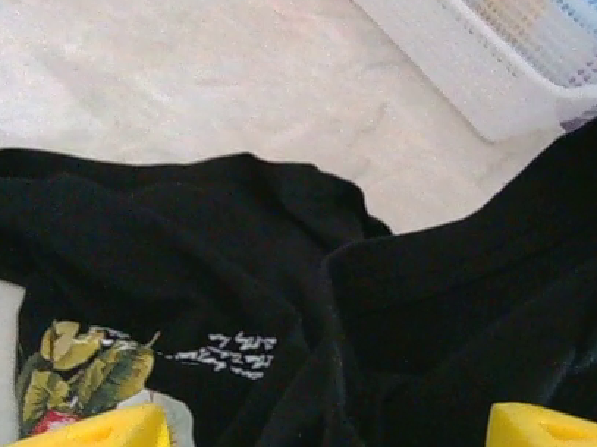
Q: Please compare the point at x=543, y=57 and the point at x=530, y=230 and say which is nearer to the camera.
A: the point at x=530, y=230
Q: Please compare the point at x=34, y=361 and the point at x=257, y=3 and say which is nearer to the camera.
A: the point at x=34, y=361
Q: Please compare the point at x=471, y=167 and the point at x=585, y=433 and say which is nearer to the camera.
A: the point at x=585, y=433
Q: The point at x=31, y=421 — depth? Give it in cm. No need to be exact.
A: 28 cm
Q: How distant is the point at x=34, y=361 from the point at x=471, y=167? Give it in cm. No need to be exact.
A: 43 cm
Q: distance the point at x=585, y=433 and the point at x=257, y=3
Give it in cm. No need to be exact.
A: 62 cm
